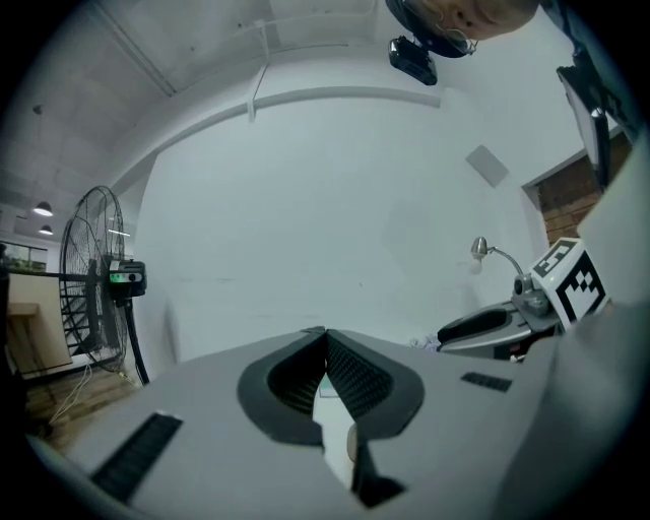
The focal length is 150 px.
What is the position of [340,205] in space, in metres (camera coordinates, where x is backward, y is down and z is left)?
(-0.589, -0.210, -0.062)

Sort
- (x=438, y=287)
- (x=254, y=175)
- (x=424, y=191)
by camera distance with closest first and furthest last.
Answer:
(x=438, y=287) < (x=424, y=191) < (x=254, y=175)

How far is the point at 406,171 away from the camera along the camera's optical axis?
0.59 meters

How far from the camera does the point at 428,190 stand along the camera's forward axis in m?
0.57

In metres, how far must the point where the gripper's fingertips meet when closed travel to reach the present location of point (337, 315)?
0.46

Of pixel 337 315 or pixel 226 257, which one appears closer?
pixel 337 315

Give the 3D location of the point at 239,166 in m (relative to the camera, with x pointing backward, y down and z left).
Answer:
(-0.649, -0.469, 0.435)

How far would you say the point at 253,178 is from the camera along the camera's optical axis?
0.63 meters

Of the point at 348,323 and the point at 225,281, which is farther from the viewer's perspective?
the point at 225,281

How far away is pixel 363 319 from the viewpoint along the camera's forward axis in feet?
1.76

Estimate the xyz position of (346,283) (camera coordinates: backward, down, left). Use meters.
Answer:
(-0.555, 0.094, -0.080)

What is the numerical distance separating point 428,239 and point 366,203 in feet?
0.96

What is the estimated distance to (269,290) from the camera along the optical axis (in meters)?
0.57

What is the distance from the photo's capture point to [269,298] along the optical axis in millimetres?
571

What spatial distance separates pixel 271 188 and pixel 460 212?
86.3 cm

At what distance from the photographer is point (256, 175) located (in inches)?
24.94

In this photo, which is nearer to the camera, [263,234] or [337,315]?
[337,315]

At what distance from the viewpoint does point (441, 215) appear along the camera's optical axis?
557 mm

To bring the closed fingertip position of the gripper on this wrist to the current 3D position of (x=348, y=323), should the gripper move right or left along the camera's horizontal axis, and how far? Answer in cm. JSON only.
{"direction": "right", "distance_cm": 8.0}

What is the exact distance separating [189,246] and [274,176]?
0.55m

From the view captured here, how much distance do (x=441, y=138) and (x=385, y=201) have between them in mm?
598

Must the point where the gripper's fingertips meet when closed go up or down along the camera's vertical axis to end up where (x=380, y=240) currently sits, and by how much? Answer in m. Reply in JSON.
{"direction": "up", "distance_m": 0.123}

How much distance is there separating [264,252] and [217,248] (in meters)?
0.24

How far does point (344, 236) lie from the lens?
0.57 meters

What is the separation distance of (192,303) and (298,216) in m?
0.66

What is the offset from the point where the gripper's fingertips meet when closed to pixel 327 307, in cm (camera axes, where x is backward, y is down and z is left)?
(-44.1, 12.7, -0.1)

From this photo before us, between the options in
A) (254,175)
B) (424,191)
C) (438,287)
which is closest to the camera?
(438,287)
